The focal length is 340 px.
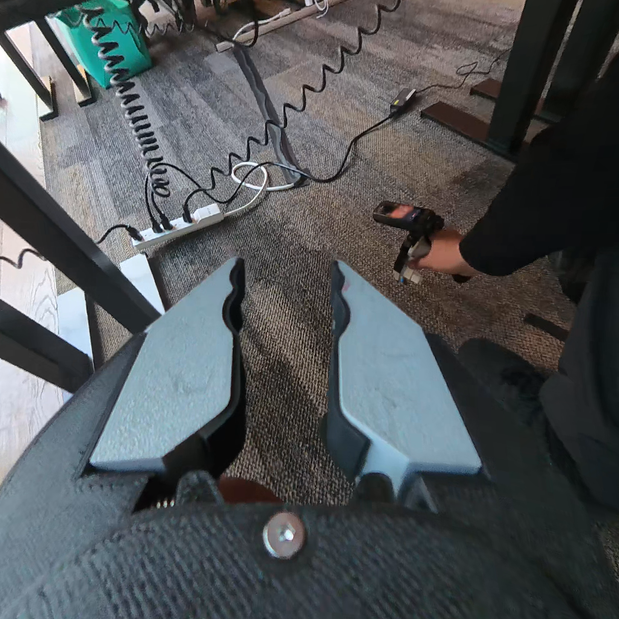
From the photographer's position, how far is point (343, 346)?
90 millimetres

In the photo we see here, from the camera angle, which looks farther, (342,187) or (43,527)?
(342,187)

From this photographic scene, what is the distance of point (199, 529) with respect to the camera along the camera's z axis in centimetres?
5.1

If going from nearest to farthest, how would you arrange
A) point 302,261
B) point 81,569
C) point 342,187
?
1. point 81,569
2. point 302,261
3. point 342,187

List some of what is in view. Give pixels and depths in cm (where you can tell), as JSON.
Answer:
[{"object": "white power strip", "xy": [178, 226], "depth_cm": 94.3}, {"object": "carpet", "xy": [300, 240], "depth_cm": 90.2}, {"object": "black post", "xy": [535, 18], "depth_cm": 71.4}, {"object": "green bag", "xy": [115, 35]}]

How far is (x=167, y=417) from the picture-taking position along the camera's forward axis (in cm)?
7.0

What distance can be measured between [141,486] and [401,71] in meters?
1.597

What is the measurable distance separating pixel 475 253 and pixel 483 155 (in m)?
0.685

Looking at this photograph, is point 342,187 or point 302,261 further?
point 342,187

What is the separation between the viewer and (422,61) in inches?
51.47

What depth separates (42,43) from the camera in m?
2.200

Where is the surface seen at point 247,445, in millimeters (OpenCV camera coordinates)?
(-119, 251, 652)

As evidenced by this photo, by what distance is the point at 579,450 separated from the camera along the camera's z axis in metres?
0.439

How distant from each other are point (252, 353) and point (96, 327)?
1.408ft

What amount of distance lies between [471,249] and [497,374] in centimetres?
25.6

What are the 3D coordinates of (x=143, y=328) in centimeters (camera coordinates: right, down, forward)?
(-35.1, 3.5, 70.5)

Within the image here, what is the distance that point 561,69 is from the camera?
0.902m

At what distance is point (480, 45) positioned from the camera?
1.301 m
